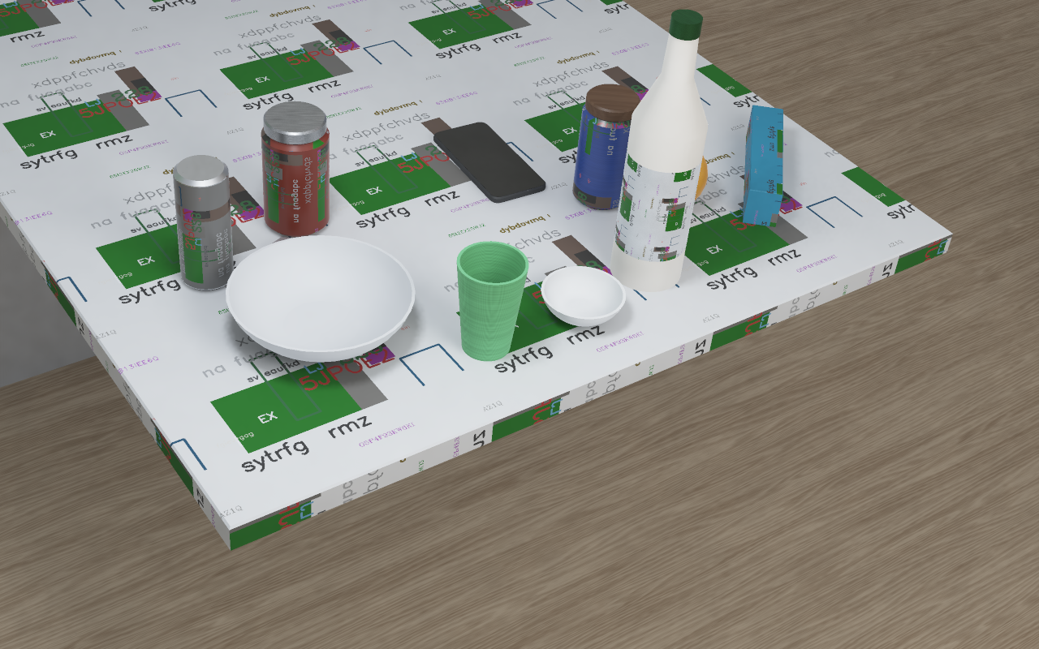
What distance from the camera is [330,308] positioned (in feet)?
4.965

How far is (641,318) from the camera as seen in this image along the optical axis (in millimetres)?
1547

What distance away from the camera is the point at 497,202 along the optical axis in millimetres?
1683

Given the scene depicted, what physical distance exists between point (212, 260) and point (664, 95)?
474mm

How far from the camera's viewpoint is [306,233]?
1601mm

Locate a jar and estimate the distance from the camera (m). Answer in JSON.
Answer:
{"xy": [603, 145], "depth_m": 1.631}

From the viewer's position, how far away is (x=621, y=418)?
2444mm

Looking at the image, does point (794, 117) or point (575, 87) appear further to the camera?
point (794, 117)

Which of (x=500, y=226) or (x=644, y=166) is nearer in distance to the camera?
(x=644, y=166)

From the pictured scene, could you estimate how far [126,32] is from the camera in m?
1.911

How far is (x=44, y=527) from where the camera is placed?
2.168m

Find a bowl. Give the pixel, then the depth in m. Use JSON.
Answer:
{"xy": [320, 297], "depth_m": 1.525}

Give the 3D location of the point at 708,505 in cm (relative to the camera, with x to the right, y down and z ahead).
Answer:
(28.9, 27.6, 230.8)

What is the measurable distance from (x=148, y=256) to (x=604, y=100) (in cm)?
50.9

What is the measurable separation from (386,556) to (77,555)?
0.436 metres

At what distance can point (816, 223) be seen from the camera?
1.704 meters

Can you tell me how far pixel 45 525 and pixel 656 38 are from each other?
1105 mm

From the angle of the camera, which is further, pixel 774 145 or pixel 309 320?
pixel 774 145

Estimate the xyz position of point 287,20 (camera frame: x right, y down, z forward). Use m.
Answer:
(-0.302, -0.396, 1.968)
